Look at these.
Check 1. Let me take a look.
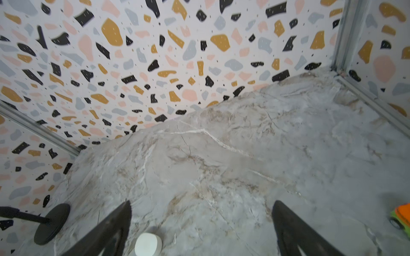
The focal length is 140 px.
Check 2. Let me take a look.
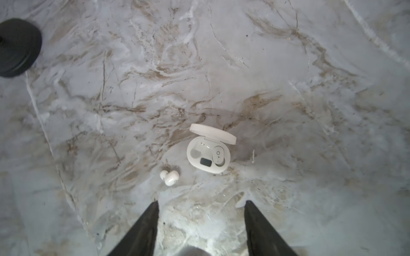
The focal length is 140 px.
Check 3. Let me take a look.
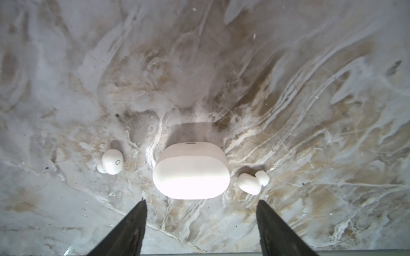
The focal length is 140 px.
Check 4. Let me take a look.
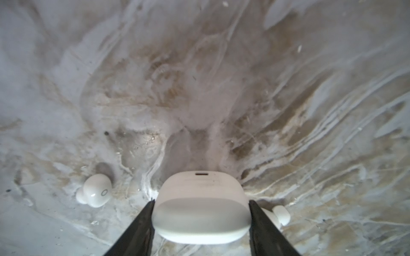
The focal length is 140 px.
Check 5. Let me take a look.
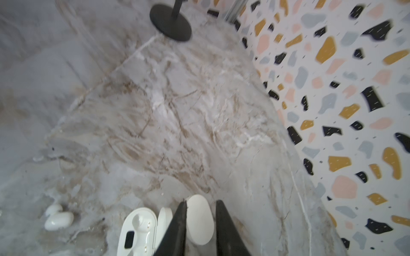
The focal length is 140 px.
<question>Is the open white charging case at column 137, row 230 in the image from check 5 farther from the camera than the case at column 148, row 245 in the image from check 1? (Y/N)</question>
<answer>N.</answer>
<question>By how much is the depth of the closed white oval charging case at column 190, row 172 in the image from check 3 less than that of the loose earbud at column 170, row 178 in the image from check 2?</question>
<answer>9.1 cm.</answer>
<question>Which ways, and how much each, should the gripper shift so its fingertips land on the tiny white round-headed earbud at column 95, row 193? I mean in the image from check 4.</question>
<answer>Left 6.6 cm / up 1.1 cm / forward 0.3 cm.</answer>
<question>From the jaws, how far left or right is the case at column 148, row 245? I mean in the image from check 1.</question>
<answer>Left 11.3 cm.</answer>
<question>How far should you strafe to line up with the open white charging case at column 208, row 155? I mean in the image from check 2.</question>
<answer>Right 1.1 cm.</answer>
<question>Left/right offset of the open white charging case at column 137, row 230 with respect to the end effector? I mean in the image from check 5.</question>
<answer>Left 7.4 cm.</answer>
